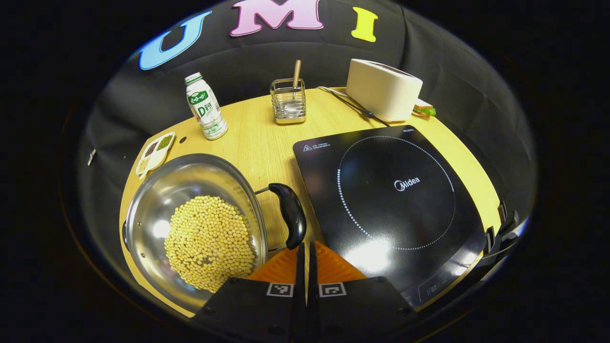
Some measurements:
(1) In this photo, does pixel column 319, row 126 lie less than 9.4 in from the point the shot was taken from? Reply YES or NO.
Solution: NO
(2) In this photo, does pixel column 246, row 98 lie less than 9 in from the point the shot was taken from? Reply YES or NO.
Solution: NO
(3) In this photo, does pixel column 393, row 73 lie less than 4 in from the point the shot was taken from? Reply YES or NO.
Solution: NO
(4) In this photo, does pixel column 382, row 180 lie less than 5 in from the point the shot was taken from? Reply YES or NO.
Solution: NO
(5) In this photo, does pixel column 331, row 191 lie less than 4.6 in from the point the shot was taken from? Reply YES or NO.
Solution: NO
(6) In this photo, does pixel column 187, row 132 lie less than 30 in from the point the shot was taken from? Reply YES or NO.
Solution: YES
